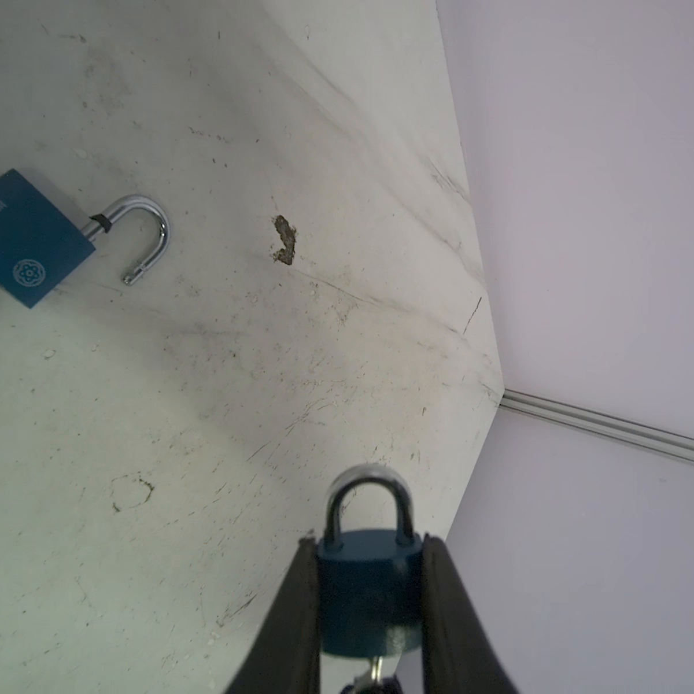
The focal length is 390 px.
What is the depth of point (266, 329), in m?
0.272
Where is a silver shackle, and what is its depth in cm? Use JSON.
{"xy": [130, 203], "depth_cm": 19.0}
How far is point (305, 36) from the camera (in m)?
0.255
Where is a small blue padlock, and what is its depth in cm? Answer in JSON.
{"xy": [369, 562], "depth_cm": 8.2}
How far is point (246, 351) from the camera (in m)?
0.261
